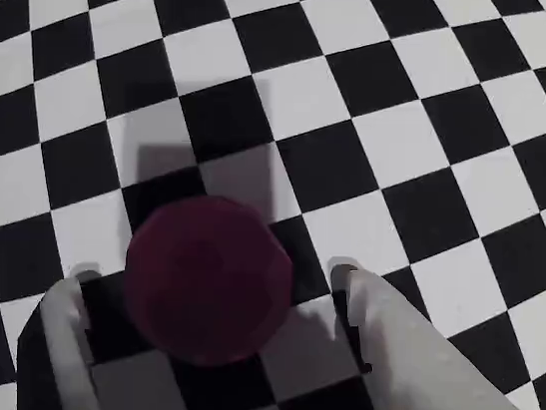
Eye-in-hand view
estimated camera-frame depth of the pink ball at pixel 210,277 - 95 mm
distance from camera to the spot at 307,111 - 140 mm
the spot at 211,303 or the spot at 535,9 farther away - The spot at 535,9
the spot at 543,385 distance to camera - 117 mm
